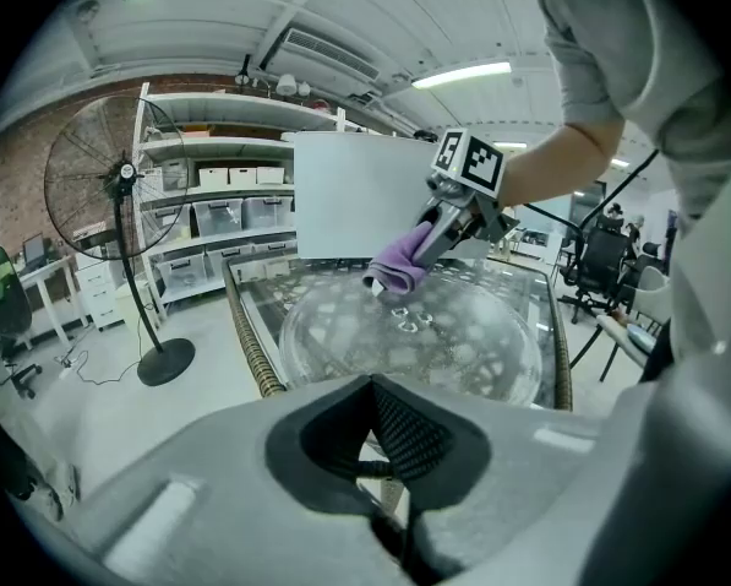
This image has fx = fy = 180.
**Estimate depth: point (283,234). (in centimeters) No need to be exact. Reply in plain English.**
That's 179 centimetres.

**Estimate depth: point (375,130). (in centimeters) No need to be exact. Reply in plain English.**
That's 265 centimetres.

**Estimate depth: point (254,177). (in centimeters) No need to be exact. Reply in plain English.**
That's 135 centimetres.

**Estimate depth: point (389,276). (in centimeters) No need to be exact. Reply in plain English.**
That's 26 centimetres.

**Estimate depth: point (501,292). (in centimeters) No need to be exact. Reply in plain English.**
That's 29 centimetres.

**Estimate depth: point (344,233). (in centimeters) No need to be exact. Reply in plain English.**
That's 36 centimetres.

